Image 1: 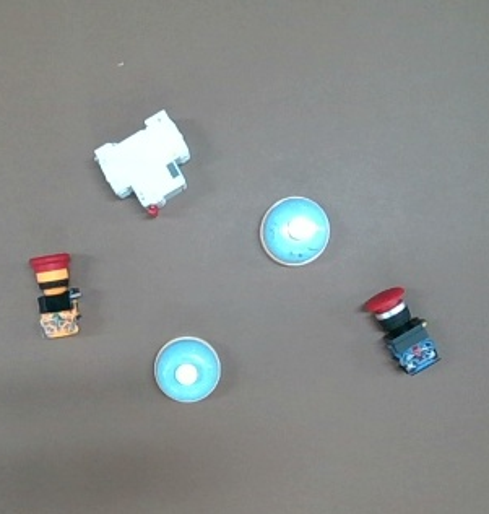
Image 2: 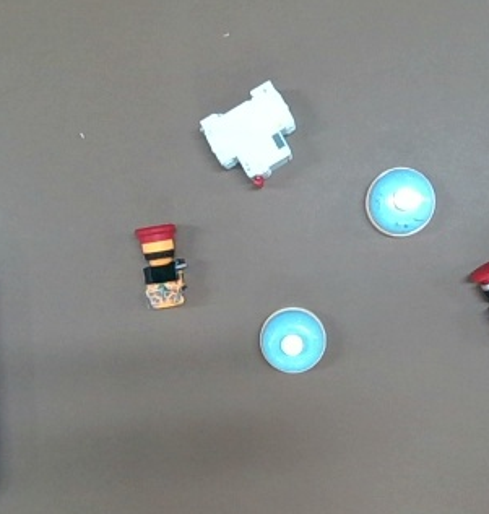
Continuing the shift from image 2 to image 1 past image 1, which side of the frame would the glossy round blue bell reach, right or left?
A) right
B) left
B)
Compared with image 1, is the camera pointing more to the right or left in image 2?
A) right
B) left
B)
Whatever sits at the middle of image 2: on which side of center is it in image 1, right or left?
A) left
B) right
A)
